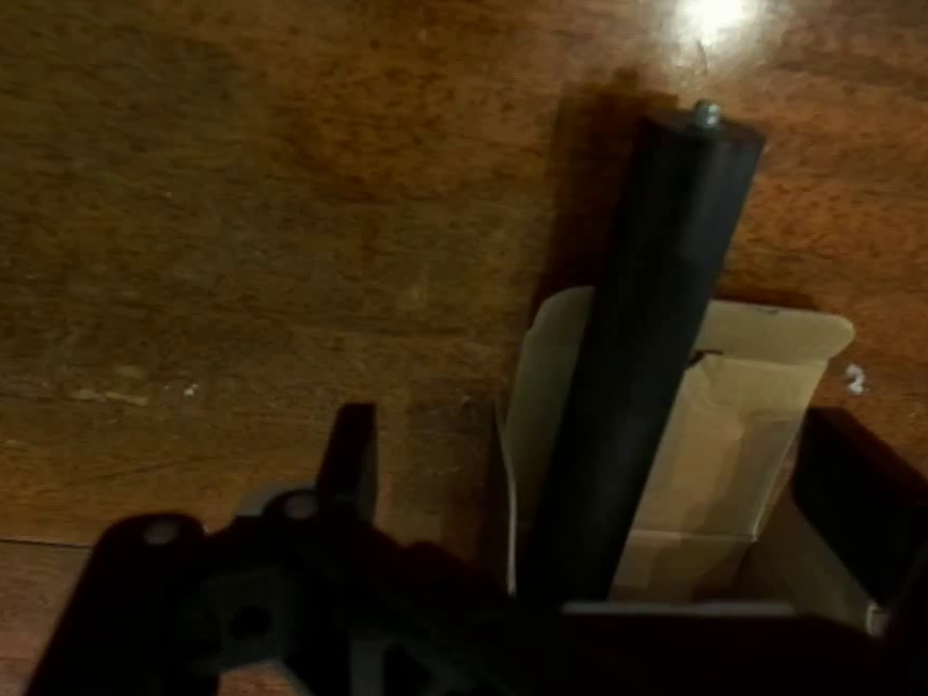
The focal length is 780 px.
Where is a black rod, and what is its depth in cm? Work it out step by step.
Pixel: (642, 357)
Edges: (581, 341), (683, 375)
Apparent span = √((683 − 581)² + (375 − 341)²) = 108 px
Actual span ≈ 2.4 cm
Depth = focal length × actual span / apparent span = 780 × 2.4 / 108 = 17.3 cm
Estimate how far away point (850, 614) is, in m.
0.199
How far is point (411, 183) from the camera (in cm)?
18.6
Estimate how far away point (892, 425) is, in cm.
23.2
